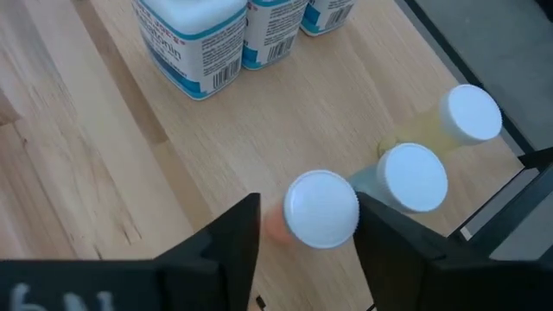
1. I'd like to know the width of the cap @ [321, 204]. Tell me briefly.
Approximately 2.5 cm.
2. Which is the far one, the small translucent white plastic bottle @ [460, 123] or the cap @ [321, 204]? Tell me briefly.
The small translucent white plastic bottle, I'd say.
